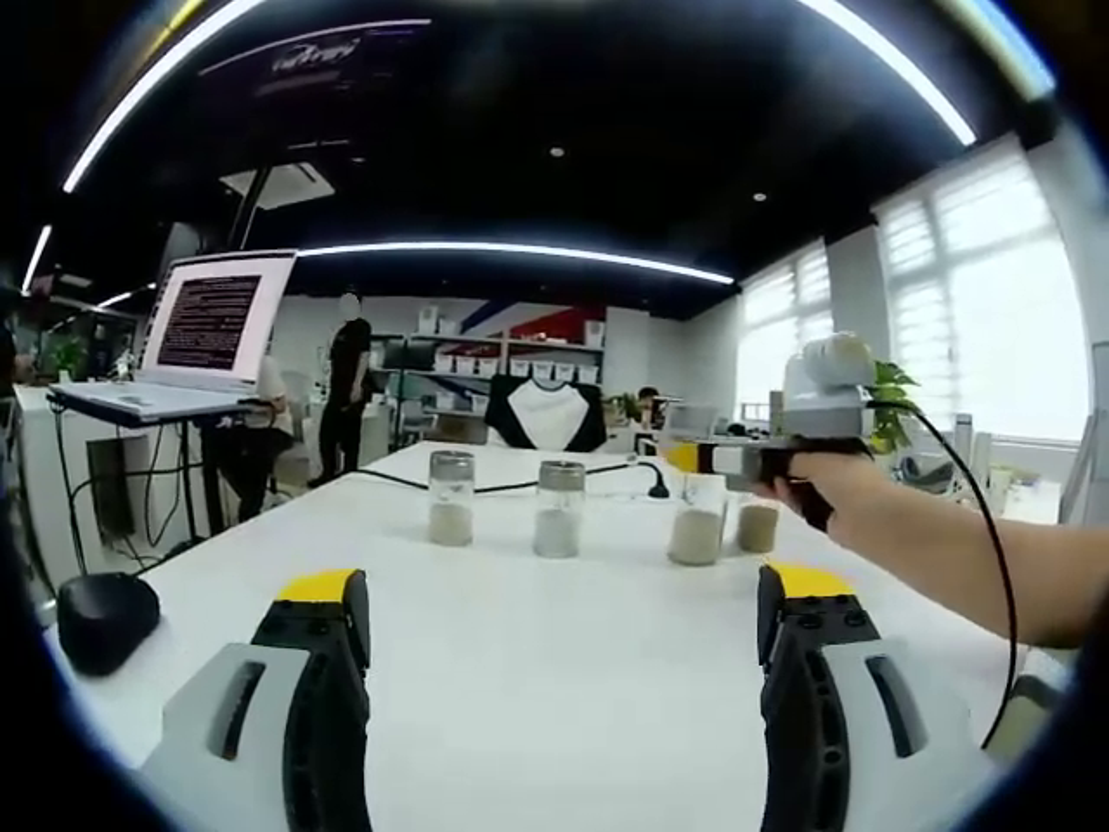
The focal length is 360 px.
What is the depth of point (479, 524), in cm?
39.7
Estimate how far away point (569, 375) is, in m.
5.04
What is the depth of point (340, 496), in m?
0.41
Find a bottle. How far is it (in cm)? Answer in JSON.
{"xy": [560, 477], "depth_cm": 32.5}
